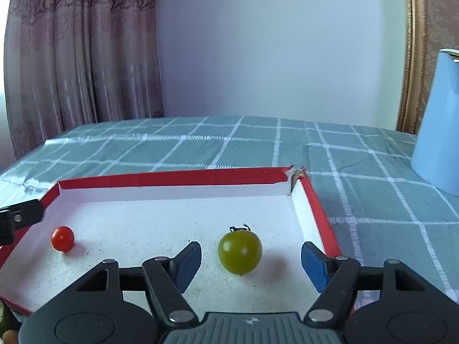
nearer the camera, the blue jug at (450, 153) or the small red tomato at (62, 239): small red tomato
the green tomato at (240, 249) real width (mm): 36
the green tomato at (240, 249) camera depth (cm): 17.4
